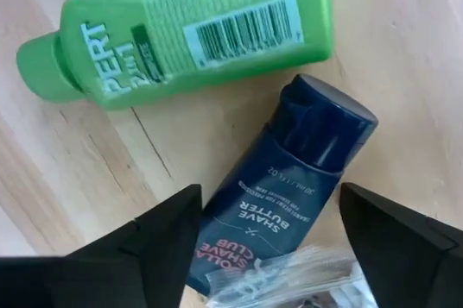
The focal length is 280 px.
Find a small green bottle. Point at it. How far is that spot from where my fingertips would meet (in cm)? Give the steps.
Where the fingertips would meet: at (277, 199), depth ≈ 10.9 cm
Small green bottle: at (183, 44), depth ≈ 7.4 cm
Ahead = object depth - fingertip depth = 7.4 - 10.9 = -3.5 cm
Right of the fingertips ≈ -2.8 cm
Down from the fingertips ≈ -4.7 cm
Total distance = sqrt(ahead^2 + right^2 + down^2) = sqrt((-3.5)^2 + (-2.8)^2 + (-4.7)^2) = 6.5 cm
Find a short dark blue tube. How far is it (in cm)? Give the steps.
Position in the image: (286, 187)
Edge pixels: (234, 168), (314, 221)
Apparent size = sqrt((314 - 234)^2 + (221 - 168)^2) = 96 px
Actual size ≈ 3.0 cm
Distance from the camera = focal length * actual size / apparent size = 280 * 3.0 / 96 = 8.8 cm
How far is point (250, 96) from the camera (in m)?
0.10
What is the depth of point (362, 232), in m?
0.10
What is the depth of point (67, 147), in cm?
11.6
